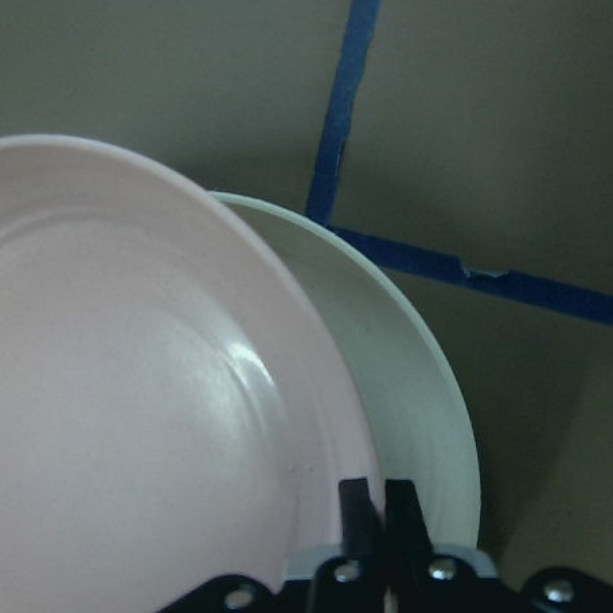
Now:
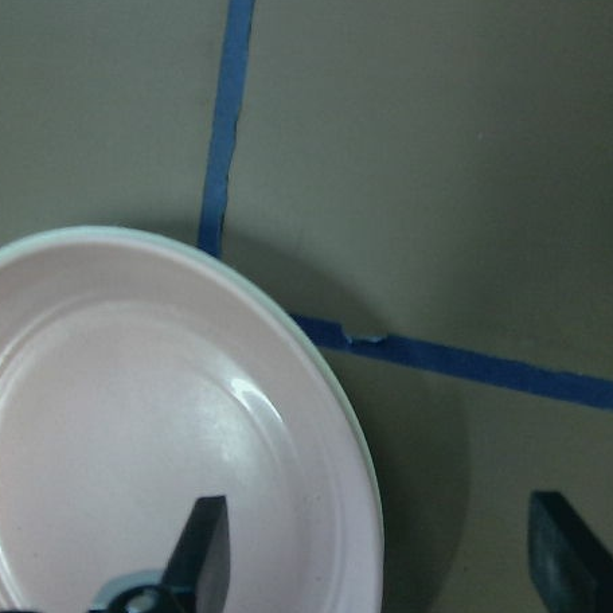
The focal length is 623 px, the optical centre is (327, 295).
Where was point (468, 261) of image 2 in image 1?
[601, 199]
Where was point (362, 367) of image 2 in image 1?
[478, 304]
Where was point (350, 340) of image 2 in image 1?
[468, 275]
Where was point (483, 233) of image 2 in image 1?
out of view
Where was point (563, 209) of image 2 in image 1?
out of view
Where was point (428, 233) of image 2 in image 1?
[560, 168]
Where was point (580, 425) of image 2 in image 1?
out of view
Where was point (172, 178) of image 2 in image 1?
[294, 104]
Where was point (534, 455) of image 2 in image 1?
out of view
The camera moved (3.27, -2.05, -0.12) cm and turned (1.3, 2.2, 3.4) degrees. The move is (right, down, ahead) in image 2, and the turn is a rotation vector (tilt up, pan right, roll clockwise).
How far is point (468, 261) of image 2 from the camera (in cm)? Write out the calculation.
Match in image 1: (601, 199)
Lens distortion: small
With the camera's turn undone = (601, 199) rotated by (-1.3, -2.2, -3.4) degrees = (566, 200)
Shift in x = 566 - 468 = 98 px
Pixels from centre = 566 - 327 = 239 px
Depth = (focal length · move right - pixels from centre · move ahead) / shift = (623 · 3.27 - 239 · (-0.12)) / 98 = (2037.21 - (-28.68)) / 98 = 2065.89 / 98 = 21.1 cm
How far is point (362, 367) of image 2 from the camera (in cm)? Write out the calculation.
Match in image 1: (478, 304)
Lens distortion: small
With the camera's turn undone = (478, 304) rotated by (-1.3, -2.2, -3.4) degrees = (454, 310)
Shift in x = 454 - 362 = 92 px
Pixels from centre = 454 - 327 = 127 px
Depth = (focal length · move right - pixels from centre · move ahead) / shift = (623 · 3.27 - 127 · (-0.12)) / 92 = (2037.21 - (-15.24)) / 92 = 2052.45 / 92 = 22.3 cm
